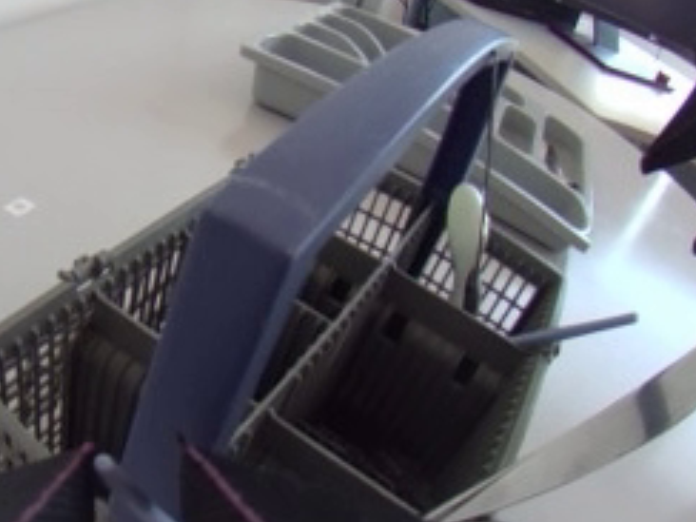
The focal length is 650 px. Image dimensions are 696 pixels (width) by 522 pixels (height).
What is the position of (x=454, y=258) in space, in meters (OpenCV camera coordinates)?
(0.048, -0.002, 0.286)

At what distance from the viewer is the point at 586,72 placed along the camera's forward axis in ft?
4.070

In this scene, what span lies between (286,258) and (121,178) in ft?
1.279

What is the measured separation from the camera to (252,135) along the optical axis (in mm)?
553

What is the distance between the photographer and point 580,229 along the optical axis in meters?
0.576

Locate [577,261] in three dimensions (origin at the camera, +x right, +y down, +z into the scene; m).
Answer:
(0.218, -0.002, 0.581)

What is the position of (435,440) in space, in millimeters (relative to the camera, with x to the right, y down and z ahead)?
(42, 79, 285)

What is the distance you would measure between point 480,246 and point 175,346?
20.3 centimetres

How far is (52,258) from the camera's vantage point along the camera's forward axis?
35.9cm

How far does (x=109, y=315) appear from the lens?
198 millimetres

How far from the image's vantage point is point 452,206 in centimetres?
28.5

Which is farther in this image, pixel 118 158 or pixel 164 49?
pixel 164 49

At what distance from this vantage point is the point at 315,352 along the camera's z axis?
0.214 m

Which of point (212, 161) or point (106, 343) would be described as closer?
point (106, 343)

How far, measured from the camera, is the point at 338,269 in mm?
278

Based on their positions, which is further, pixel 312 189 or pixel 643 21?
pixel 643 21

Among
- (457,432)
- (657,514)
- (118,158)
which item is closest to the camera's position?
(457,432)

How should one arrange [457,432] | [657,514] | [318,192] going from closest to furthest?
[318,192]
[457,432]
[657,514]

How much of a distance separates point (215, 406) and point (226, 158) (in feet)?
1.398

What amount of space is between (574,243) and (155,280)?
0.413m

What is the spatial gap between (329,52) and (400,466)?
44.9 cm

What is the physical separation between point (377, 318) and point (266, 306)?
18.1 cm

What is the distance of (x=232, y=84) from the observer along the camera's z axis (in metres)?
0.627
